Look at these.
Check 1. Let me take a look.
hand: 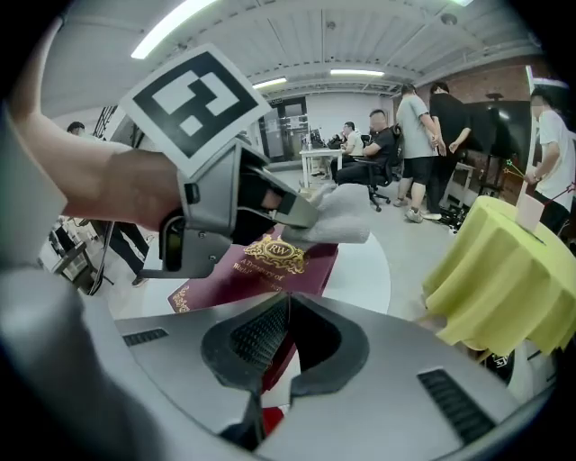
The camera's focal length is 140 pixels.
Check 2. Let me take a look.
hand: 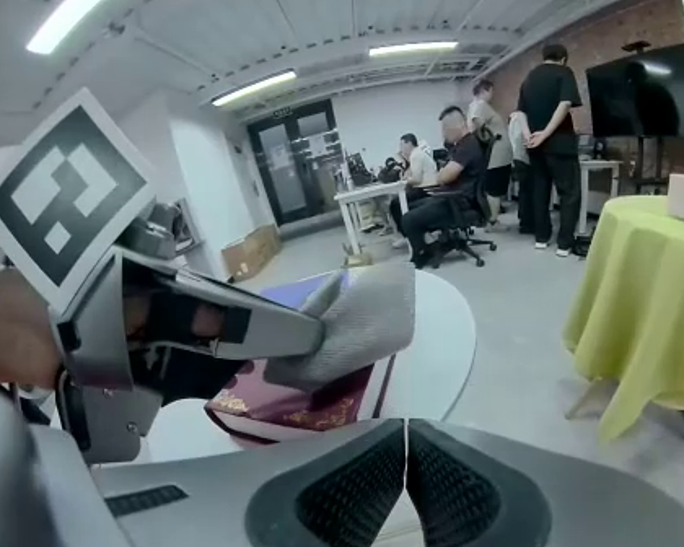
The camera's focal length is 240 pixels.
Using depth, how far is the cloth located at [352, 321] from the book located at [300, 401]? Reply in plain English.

The distance separating the cloth located at [352, 321] and the book located at [300, 401] is roughly 8.5 cm.

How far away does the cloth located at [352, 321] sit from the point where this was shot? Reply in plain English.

The distance between the lens and the cloth located at [352, 321] is 17.3 cm.

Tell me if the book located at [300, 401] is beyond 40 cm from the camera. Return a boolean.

False

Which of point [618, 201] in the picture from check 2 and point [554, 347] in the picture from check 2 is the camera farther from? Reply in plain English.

Comparing point [554, 347] in the picture from check 2 and point [618, 201] in the picture from check 2, the more distant object is point [554, 347] in the picture from check 2.

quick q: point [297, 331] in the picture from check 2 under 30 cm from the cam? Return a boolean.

True

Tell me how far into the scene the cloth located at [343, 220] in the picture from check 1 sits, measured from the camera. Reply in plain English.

The camera sees the cloth located at [343, 220] in the picture from check 1 at a depth of 16.0 cm.

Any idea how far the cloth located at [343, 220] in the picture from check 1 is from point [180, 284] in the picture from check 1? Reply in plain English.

The distance of the cloth located at [343, 220] in the picture from check 1 from point [180, 284] in the picture from check 1 is about 29.2 cm.

